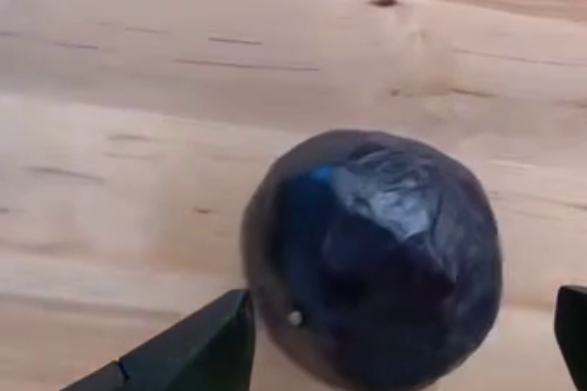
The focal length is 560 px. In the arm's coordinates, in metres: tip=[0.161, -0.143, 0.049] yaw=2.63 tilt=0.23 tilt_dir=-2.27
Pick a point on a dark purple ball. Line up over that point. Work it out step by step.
Dark purple ball: at (372, 264)
Spot straight below the gripper: (402, 298)
Gap right in the image ≈ -0.007 m
Gap up in the image ≈ 0.008 m
Image right, in the arm's axes = (cos(yaw), sin(yaw)) = (cos(2.63), sin(2.63)) = (-0.872, 0.490)
Image up, in the arm's axes = (-sin(yaw), cos(yaw)) = (-0.490, -0.872)
Move = gap right · image right + gap up · image up = -0.007 · (-0.872, 0.490) + 0.008 · (-0.490, -0.872) = (0.002, -0.010) m
New position = tip + move = (0.161, -0.143) + (0.002, -0.010) = (0.163, -0.153) m
Distance to move = √(0.002² + (-0.010)²) = 0.010 m
Lined up already (within 0.02 m)? 0.010 < 0.02, so yes
